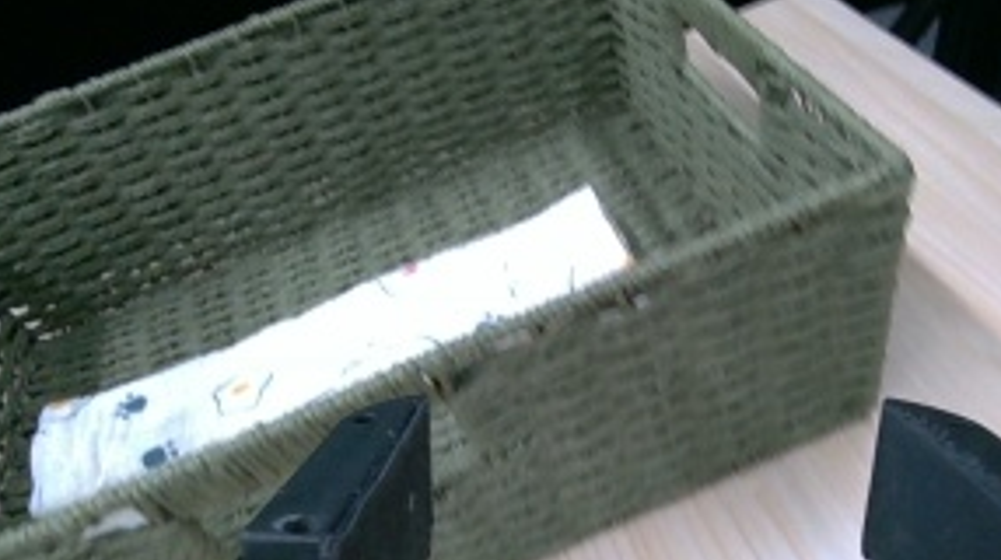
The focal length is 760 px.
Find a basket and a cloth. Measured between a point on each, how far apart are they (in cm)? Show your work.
Basket: pixel (677, 376), depth ≈ 25.0 cm
Cloth: pixel (362, 348), depth ≈ 35.1 cm
Difference across the image ≈ 13.3 cm
Depth difference = 35.1 - 25.0 = 10.1 cm
Distance = sqrt(difference across the image^2 + depth difference^2) = sqrt(13.3^2 + 10.1^2) = 16.7 cm
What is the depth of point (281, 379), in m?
0.350
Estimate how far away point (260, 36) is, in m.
0.365
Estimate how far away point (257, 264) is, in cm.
43.8
